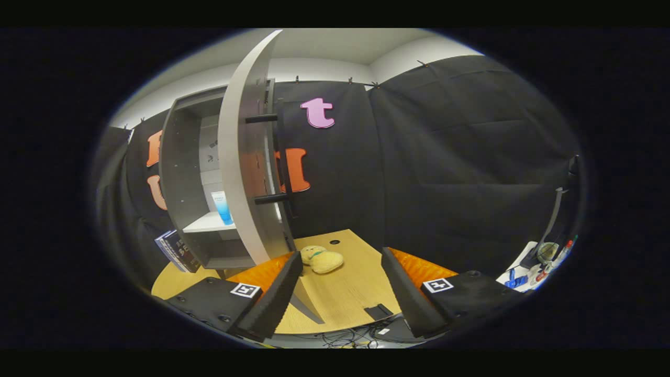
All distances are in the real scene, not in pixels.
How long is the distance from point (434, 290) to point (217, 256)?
0.86 meters

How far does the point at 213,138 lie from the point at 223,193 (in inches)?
17.19

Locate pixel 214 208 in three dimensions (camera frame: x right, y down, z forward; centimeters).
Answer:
(-61.3, 12.3, 75.6)

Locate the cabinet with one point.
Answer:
(183,173)

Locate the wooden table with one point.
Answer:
(350,293)

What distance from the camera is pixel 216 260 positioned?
0.59 metres

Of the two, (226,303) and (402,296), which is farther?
(402,296)

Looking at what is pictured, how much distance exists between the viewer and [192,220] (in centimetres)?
53.2

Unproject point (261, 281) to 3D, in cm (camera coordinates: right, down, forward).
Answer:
(-4.5, 6.6, 9.6)

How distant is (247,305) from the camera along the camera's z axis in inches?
2.46

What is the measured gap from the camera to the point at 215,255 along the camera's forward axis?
2.059 ft

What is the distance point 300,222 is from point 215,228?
0.63 metres

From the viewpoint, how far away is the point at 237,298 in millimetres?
65

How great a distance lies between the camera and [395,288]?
10.3cm

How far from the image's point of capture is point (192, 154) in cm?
60.4

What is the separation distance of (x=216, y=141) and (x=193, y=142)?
0.489 ft

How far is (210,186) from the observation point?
73.3 centimetres
